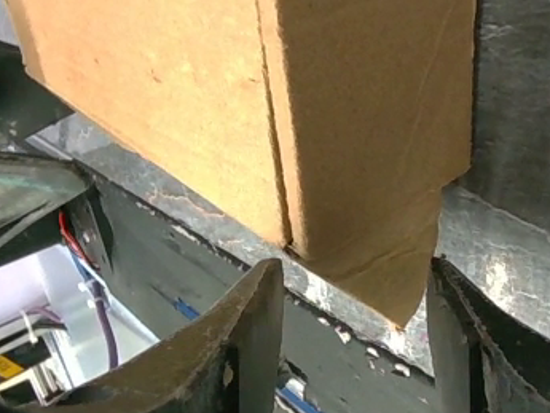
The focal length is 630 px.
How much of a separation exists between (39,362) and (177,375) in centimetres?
104.4

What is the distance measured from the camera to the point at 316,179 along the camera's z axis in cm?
11.5

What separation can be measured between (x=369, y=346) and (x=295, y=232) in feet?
0.381

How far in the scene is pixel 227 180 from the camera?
135 mm

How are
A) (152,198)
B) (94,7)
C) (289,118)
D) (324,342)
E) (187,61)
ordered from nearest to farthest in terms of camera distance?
(289,118) < (187,61) < (94,7) < (324,342) < (152,198)

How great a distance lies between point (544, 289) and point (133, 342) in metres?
0.442

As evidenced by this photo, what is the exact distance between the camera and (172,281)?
0.385m

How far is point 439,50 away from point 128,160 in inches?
10.83

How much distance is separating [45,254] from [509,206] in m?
0.684

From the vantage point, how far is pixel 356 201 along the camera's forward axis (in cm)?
12.4

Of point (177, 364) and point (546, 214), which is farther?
point (546, 214)

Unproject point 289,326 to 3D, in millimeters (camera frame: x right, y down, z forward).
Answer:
(7, 52, 273)

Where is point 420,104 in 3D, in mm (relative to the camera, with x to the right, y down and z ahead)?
(30, -21, 124)

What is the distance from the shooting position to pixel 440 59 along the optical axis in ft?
0.404

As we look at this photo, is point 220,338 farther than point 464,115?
No

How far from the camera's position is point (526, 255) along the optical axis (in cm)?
14.4

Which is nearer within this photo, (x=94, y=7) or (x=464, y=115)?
(x=464, y=115)

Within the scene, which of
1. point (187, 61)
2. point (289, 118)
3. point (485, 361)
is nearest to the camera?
point (485, 361)

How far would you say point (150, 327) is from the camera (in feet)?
1.515

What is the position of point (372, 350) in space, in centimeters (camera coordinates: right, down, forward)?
(3.5, 5.1, 22.2)

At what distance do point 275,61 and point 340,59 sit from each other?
0.012 m

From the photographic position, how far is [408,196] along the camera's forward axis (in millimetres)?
134

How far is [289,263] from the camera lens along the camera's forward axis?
25.1 cm
